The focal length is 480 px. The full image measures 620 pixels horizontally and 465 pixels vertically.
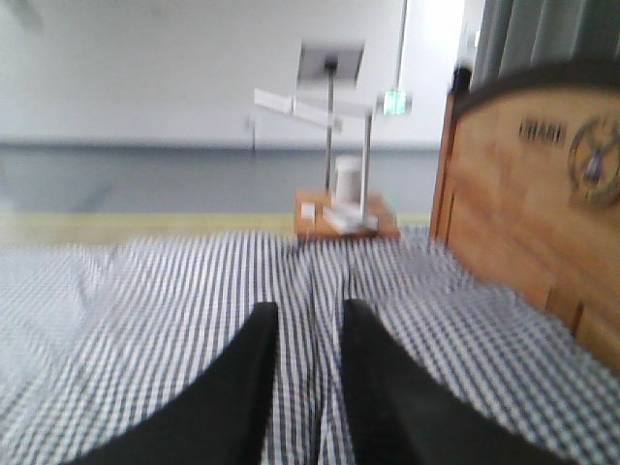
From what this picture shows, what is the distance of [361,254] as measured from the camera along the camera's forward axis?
1474 mm

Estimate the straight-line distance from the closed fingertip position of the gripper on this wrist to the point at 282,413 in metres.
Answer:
0.76

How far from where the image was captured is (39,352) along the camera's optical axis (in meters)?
1.07

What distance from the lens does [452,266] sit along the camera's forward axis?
140.5cm

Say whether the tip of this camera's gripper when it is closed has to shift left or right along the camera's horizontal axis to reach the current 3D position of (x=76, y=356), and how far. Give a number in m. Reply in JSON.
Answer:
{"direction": "left", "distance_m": 0.469}

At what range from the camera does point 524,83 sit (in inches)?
40.99

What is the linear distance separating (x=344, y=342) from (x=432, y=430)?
5.6 cm

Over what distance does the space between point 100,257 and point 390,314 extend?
963 mm

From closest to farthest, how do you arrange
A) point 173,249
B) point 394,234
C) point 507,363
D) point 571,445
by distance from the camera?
1. point 571,445
2. point 507,363
3. point 173,249
4. point 394,234

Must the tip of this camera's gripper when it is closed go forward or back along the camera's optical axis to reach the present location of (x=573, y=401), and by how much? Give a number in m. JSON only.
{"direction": "forward", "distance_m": 0.584}

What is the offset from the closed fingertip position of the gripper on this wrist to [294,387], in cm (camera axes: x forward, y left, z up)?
(76.3, 3.2, -28.2)

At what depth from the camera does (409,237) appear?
164.9 centimetres

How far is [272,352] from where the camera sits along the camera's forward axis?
0.12m

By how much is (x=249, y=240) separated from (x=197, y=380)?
1387 mm

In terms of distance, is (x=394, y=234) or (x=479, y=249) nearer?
(x=479, y=249)

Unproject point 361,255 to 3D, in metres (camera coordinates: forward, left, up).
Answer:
(1.467, -0.152, -0.115)

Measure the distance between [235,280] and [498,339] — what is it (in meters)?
0.64

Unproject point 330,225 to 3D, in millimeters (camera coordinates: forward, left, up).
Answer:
(1795, -69, -27)

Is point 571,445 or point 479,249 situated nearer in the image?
point 571,445

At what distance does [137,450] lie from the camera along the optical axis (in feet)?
0.19

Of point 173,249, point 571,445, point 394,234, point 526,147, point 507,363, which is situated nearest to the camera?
point 571,445

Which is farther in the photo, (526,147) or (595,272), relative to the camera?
(526,147)

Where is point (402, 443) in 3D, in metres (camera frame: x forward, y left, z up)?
(0.063, -0.012, -0.029)

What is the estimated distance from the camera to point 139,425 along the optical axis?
0.06 metres

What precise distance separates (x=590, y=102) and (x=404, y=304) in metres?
0.51

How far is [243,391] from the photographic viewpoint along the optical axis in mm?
76

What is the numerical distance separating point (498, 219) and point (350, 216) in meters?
0.73
